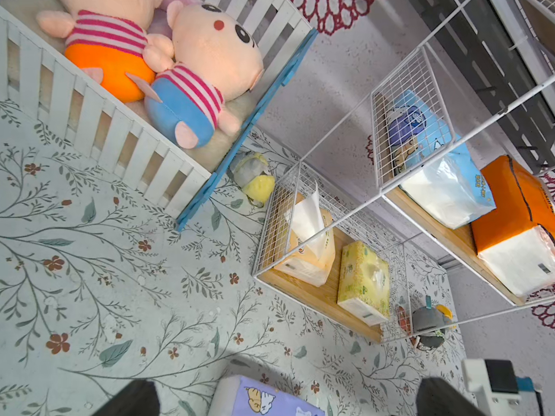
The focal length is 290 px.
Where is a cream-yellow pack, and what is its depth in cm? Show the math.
Position in the image: (365, 270)
Edge pixels: (339, 283), (390, 283)
Size in the image = 390 − 339 = 51 px
Actual size ≈ 10.0 cm
Distance from the camera = focal length × actual size / size in the image = 290 × 10.0 / 51 = 56.9 cm
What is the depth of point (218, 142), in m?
0.41
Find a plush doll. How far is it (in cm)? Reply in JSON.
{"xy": [109, 2], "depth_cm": 31.5}
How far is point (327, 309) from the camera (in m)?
0.50
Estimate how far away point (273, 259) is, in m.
0.43
